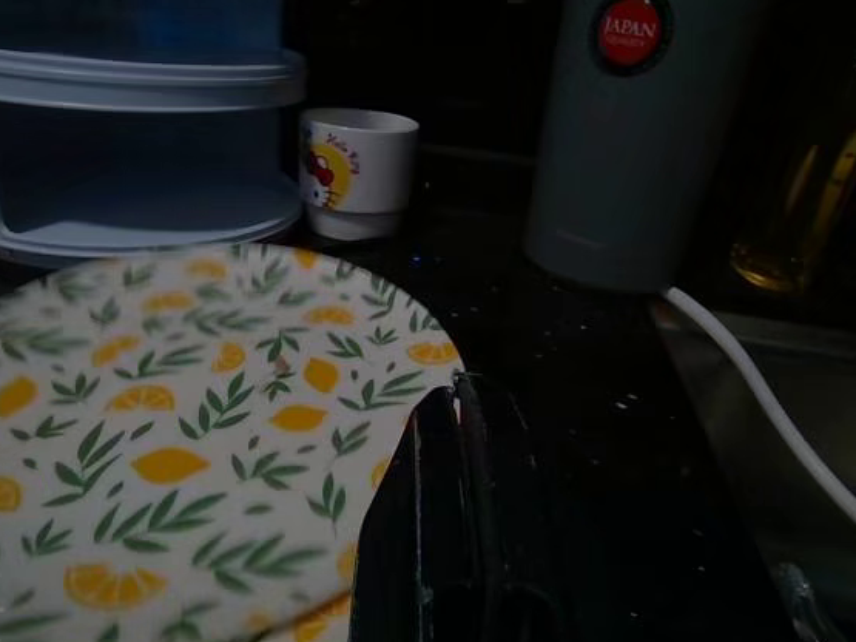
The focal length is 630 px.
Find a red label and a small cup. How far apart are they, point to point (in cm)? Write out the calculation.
Red label: at (630, 28), depth ≈ 34.6 cm
Small cup: at (355, 152), depth ≈ 41.4 cm
Offset across the image ≈ 16.6 cm
Depth offset = 41.4 - 34.6 = 6.8 cm
Distance = √(offset across the image² + depth offset²) = √(16.6² + 6.8²) = 17.9 cm
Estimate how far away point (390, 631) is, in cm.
6.4
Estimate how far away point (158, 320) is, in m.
0.282
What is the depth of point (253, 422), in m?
0.230
